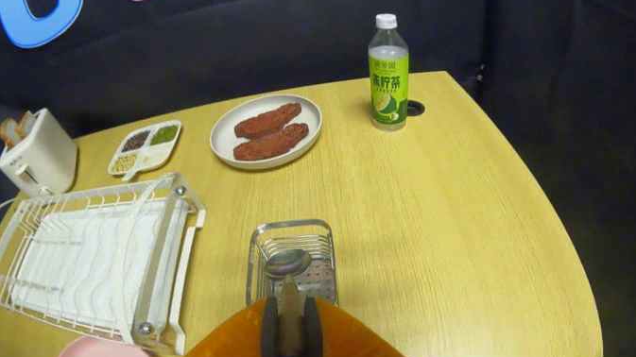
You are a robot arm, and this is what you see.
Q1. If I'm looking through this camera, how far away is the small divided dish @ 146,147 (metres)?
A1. It's roughly 0.543 metres from the lens.

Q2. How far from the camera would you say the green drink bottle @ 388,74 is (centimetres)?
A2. Close to 41.7 centimetres.

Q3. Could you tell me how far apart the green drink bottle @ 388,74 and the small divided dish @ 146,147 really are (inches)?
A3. Close to 18.6 inches.

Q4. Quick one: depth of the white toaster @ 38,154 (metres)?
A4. Roughly 0.426 metres from the viewpoint.

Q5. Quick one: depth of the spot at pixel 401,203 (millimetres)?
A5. That's 382 millimetres.

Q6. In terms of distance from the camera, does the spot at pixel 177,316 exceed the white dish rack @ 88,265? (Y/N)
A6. N

